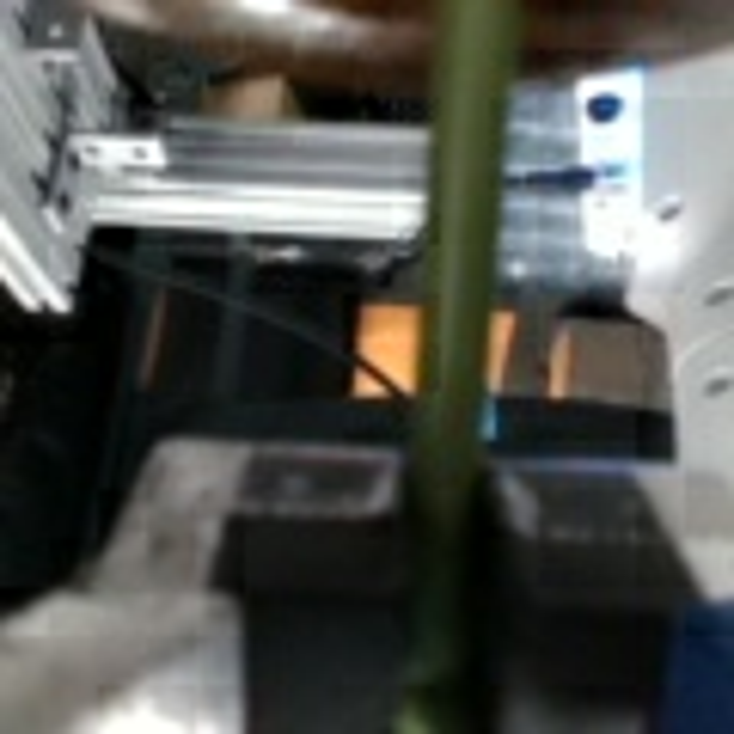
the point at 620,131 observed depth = 425 mm
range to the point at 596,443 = 1091 mm
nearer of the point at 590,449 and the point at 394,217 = the point at 394,217
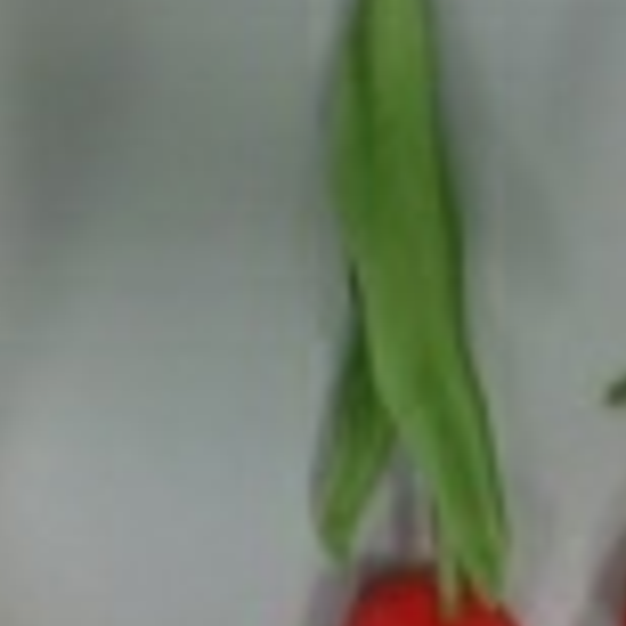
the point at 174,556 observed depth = 239 mm
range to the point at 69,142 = 209 mm
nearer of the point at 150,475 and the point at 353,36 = the point at 353,36
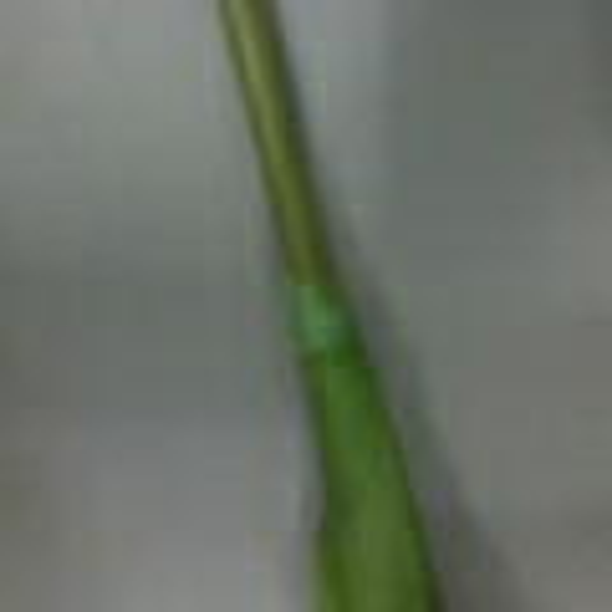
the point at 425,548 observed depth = 94 mm
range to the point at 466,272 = 89 mm
